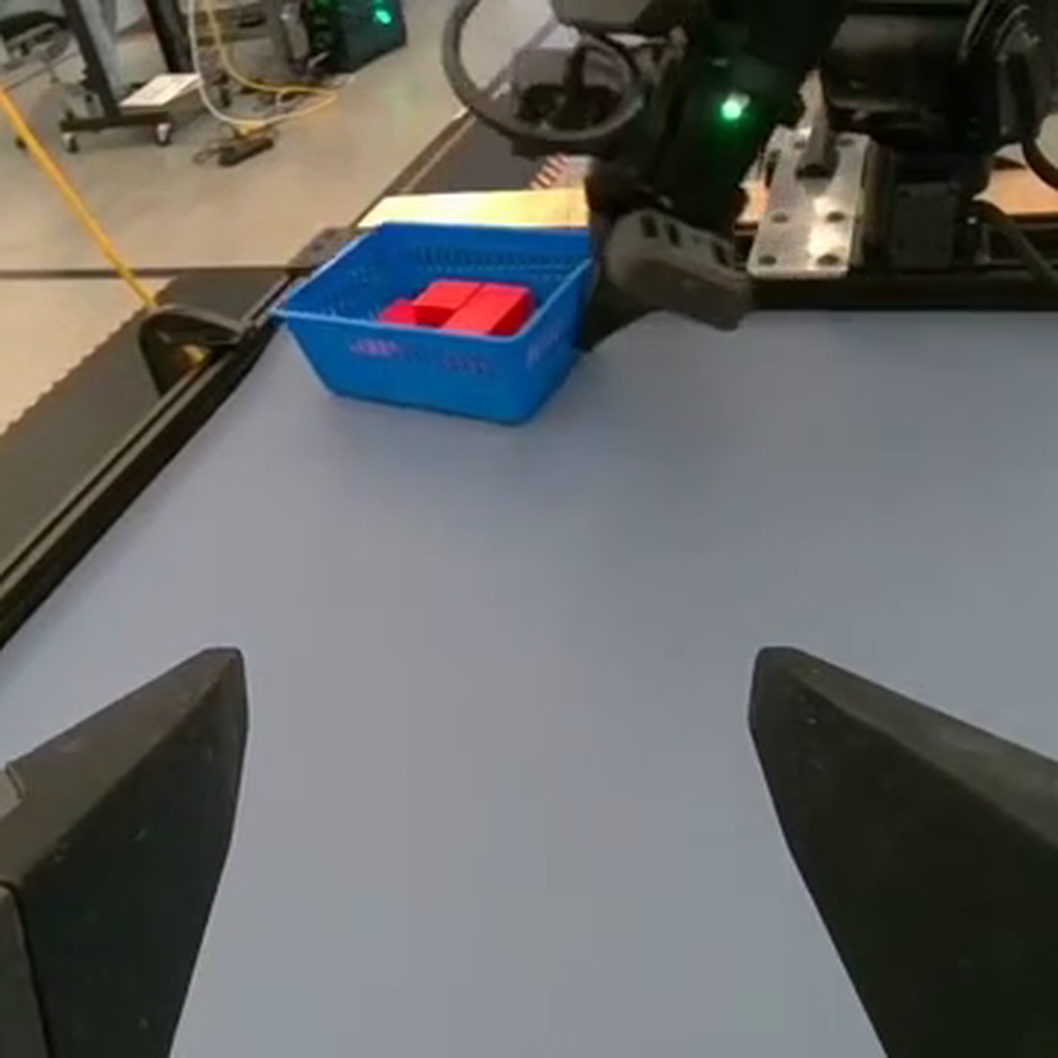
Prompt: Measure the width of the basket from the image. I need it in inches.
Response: 6.2in

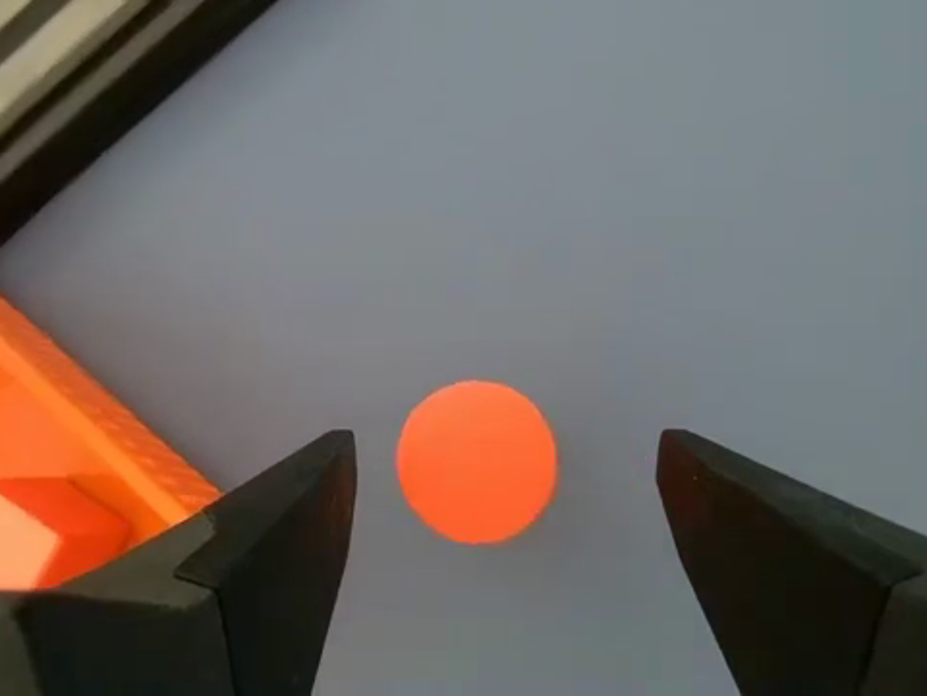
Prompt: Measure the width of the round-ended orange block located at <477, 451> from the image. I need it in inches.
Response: 1.1in

